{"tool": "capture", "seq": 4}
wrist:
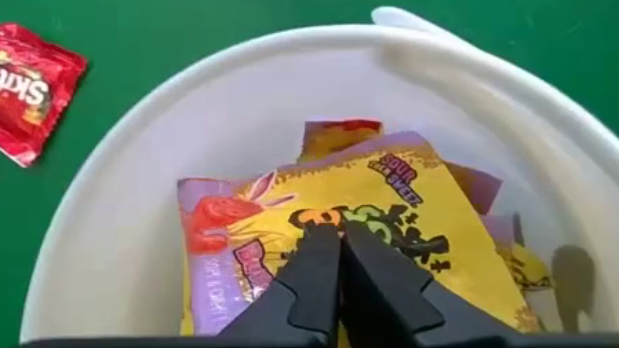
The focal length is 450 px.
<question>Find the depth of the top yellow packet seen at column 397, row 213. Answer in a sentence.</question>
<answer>The depth of the top yellow packet seen at column 397, row 213 is 116 mm.</answer>
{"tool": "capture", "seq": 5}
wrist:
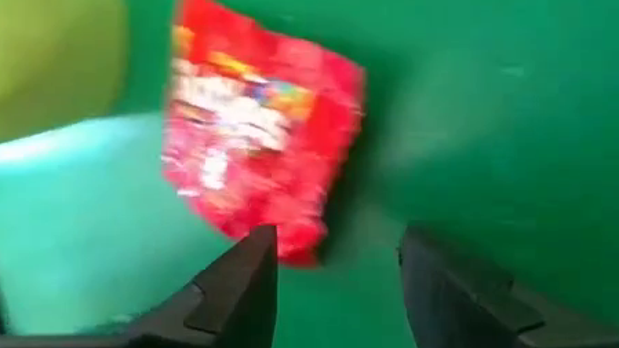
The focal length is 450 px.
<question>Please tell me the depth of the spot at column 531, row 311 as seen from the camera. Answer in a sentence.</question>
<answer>The distance from the camera to the spot at column 531, row 311 is 64 mm.</answer>
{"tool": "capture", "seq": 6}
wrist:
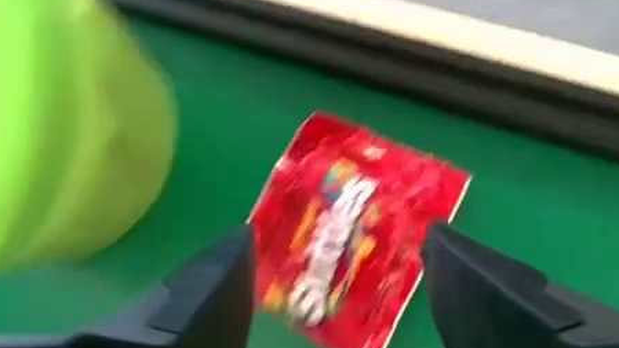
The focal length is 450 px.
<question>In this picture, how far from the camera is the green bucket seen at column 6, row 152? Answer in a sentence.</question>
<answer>The z-distance from the camera to the green bucket seen at column 6, row 152 is 99 mm.</answer>
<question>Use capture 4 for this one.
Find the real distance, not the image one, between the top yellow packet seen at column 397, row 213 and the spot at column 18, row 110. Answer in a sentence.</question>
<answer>Measured point to point, the top yellow packet seen at column 397, row 213 and the spot at column 18, row 110 are 241 mm apart.</answer>
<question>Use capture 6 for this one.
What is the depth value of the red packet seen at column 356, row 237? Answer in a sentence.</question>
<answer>From the lens, the red packet seen at column 356, row 237 is about 173 mm away.</answer>
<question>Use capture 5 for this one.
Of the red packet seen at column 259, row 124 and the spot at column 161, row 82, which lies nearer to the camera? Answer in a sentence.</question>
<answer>Comparing the red packet seen at column 259, row 124 and the spot at column 161, row 82, the smaller distance from the camera belongs to the red packet seen at column 259, row 124.</answer>
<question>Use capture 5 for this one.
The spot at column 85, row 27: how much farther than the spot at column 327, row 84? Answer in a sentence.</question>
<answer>The additional distance from the camera to the spot at column 85, row 27, beyond the spot at column 327, row 84, is 61 mm.</answer>
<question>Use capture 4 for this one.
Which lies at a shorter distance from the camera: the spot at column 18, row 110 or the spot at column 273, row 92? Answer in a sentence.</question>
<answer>Weighing the spot at column 18, row 110 against the spot at column 273, row 92 for camera distance, the nearer is the spot at column 273, row 92.</answer>
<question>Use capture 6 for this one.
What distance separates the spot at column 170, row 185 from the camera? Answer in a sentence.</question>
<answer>Seen from the camera, the spot at column 170, row 185 lies at a depth of 200 mm.</answer>
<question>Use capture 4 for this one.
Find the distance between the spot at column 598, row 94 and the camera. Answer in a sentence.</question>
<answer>From the look of it, the spot at column 598, row 94 is 184 mm from the camera.</answer>
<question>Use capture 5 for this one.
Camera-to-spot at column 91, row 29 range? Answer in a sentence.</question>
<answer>Looking through the camera, the spot at column 91, row 29 is about 170 mm away.</answer>
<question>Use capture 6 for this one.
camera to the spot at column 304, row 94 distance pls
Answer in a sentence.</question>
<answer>The distance between the lens and the spot at column 304, row 94 is 197 mm.</answer>
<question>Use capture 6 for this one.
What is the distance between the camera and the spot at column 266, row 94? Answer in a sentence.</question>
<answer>The estimated depth of the spot at column 266, row 94 from the camera is 200 mm.</answer>
